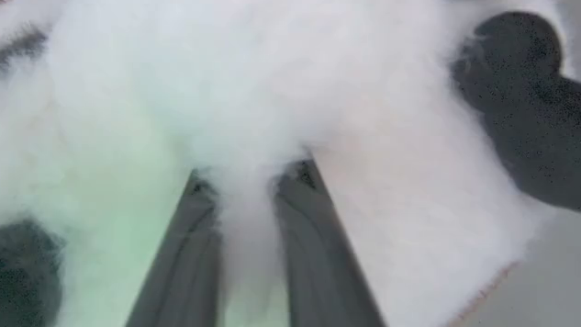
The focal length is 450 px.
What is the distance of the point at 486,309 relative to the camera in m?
0.362

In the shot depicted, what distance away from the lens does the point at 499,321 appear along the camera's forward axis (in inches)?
14.25

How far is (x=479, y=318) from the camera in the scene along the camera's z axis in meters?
0.361

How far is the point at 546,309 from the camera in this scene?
0.364 m
